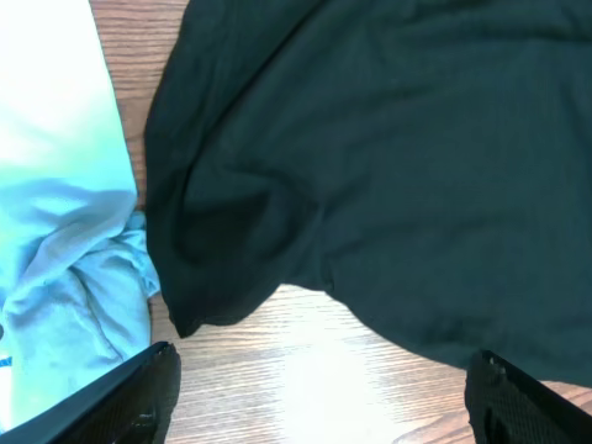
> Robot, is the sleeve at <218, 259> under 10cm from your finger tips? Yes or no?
no
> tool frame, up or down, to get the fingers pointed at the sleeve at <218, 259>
down
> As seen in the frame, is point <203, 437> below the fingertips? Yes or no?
yes
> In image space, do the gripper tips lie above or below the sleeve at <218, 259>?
below
